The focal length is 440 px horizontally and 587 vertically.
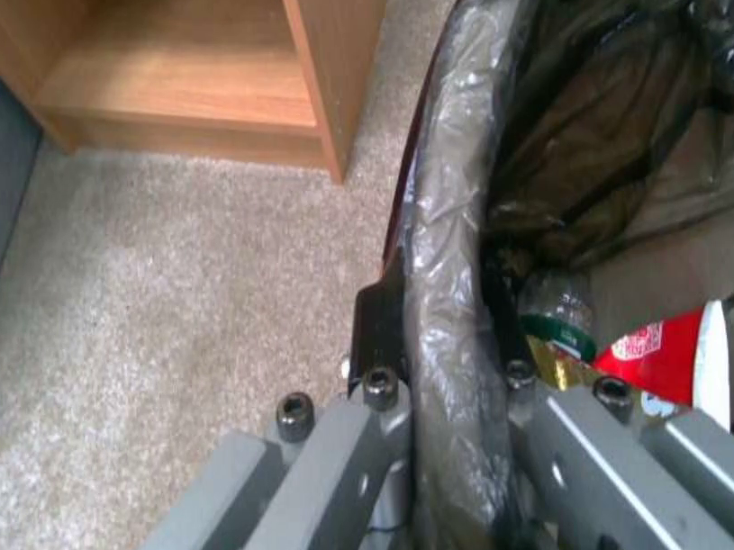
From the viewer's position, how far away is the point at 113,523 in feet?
1.388

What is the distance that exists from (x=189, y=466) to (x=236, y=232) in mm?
199

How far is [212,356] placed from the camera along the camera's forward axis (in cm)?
47.1

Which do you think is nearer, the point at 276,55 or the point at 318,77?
the point at 318,77

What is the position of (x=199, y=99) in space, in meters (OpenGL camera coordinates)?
(-0.192, 0.151, -0.508)

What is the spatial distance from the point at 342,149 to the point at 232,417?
244mm

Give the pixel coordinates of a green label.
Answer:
(556, 331)

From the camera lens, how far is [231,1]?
1.860 ft

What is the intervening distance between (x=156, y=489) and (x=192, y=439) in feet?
0.147

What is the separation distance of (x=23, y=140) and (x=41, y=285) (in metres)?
0.153

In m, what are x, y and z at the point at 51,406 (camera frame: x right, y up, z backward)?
(-0.331, -0.104, -0.475)

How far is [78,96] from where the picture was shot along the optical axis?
0.539 m

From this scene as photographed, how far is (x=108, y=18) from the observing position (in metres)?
0.589

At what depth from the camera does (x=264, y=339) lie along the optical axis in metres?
0.468

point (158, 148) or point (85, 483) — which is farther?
point (158, 148)

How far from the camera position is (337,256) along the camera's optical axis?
0.490m

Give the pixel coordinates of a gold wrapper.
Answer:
(566,370)

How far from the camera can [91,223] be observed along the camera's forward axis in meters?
0.550
